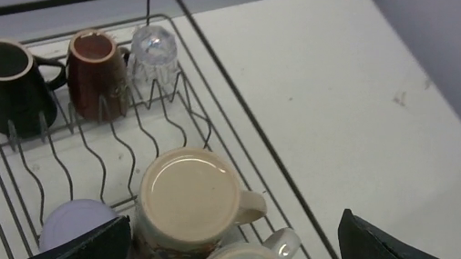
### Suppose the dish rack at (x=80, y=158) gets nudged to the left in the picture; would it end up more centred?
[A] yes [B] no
[B] no

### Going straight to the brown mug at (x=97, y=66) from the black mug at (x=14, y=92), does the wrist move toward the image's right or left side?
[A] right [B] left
[A] right

